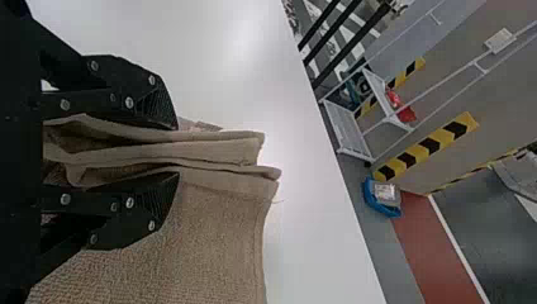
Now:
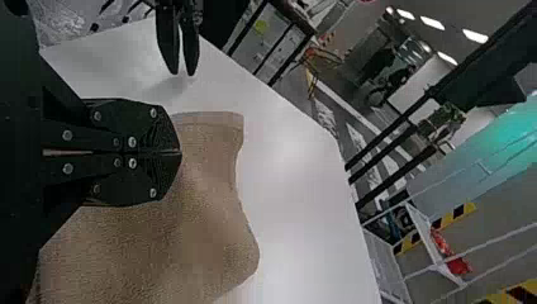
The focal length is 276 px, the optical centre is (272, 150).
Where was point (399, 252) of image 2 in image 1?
[359, 116]
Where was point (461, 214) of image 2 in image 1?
[413, 70]
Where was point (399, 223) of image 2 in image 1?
[359, 90]
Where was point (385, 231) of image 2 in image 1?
[347, 100]
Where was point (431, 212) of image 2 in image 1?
[386, 74]
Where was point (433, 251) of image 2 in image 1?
[387, 106]
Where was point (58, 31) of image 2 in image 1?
out of view
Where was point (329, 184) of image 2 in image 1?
[271, 33]
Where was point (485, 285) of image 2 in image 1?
[428, 126]
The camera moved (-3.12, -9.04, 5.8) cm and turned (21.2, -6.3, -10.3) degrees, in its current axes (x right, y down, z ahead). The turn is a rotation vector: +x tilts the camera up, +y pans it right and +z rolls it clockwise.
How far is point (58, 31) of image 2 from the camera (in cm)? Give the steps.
In image 1: out of view, so can't triangulate
Estimated depth ~ 162.1 cm
